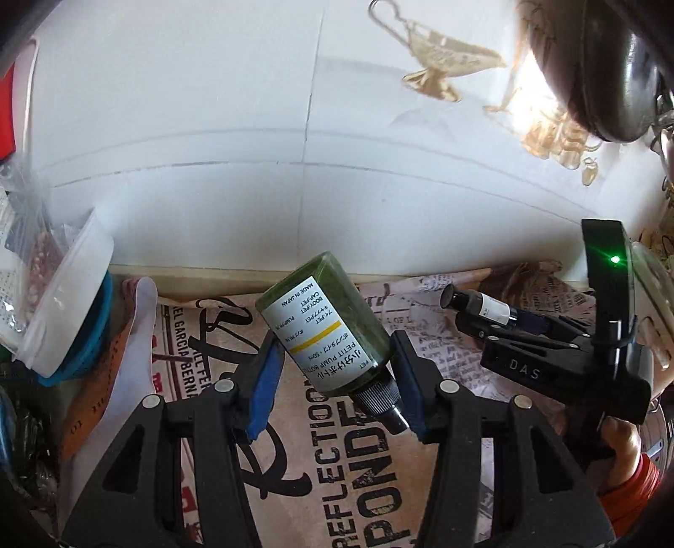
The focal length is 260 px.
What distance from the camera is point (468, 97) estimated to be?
154mm

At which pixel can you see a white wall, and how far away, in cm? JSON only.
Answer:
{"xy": [211, 169], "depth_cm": 18.1}

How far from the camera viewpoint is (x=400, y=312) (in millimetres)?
269

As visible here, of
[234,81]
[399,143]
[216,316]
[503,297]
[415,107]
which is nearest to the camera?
[234,81]

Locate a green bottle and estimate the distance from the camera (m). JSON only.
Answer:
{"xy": [324, 321], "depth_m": 0.086}

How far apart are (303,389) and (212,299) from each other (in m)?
0.133

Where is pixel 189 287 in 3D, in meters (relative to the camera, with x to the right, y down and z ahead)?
(-0.161, 0.017, 0.250)

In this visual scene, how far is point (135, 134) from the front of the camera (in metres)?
0.142

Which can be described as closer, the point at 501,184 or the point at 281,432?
the point at 281,432

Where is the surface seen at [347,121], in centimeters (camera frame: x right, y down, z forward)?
(0.7, -11.2, 17.0)

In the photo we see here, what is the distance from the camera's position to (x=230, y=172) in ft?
0.613

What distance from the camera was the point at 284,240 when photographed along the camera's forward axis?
0.241 metres

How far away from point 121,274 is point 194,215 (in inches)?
5.26

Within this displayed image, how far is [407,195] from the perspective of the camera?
0.219 metres

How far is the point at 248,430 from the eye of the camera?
0.064m

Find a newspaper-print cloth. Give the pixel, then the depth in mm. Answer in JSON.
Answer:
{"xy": [358, 485], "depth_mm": 161}

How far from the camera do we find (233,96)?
0.144 meters

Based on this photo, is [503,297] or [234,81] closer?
[234,81]

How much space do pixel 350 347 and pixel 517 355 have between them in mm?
90

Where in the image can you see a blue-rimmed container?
(90,342)

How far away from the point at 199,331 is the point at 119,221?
0.148 m
